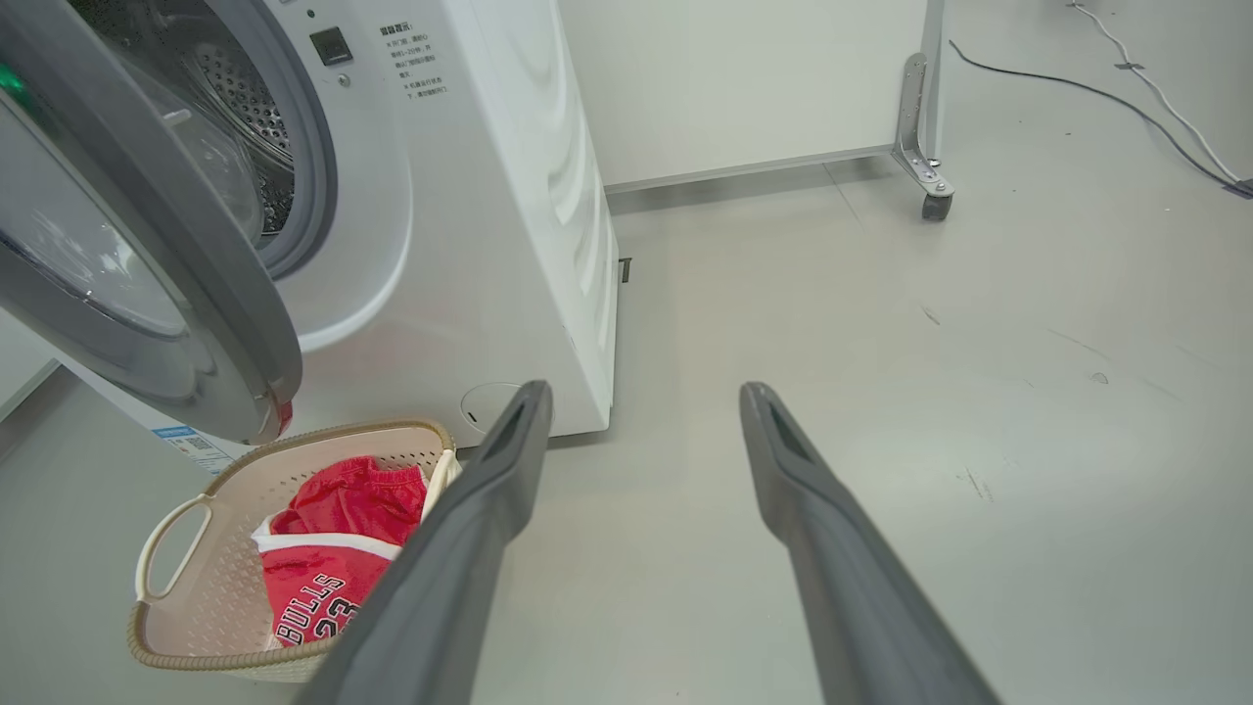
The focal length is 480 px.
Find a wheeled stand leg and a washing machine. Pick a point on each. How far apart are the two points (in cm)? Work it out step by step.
Wheeled stand leg: pixel (920, 167), depth ≈ 83.4 cm
Washing machine: pixel (310, 248), depth ≈ 41.8 cm
Gap in the image plane ≈ 82.6 cm
Depth gap = 83.4 - 41.8 = 41.6 cm
Distance = sqrt(gap in the image plane^2 + depth gap^2) = sqrt(82.6^2 + 41.6^2) = 92.5 cm
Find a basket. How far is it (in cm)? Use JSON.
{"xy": [202, 623], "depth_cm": 42.8}
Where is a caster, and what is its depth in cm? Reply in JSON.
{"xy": [937, 204], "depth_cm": 78.8}
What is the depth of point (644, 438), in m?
0.595
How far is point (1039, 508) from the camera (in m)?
0.445
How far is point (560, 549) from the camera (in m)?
0.511
